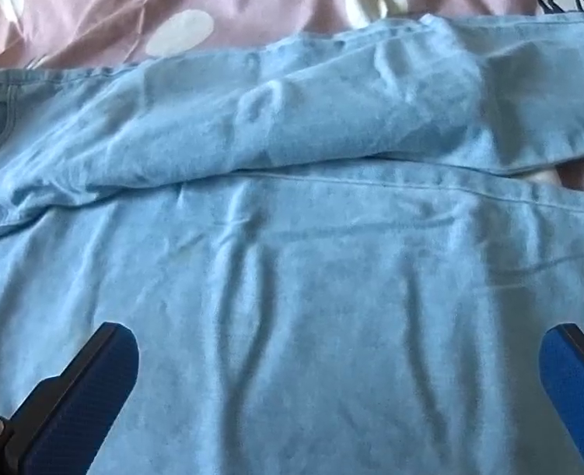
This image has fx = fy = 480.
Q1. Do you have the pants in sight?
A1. yes

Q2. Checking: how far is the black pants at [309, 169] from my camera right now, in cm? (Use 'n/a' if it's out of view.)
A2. n/a

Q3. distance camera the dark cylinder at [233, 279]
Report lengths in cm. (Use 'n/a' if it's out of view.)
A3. n/a

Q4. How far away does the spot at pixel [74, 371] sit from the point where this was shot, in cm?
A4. 9.1 cm

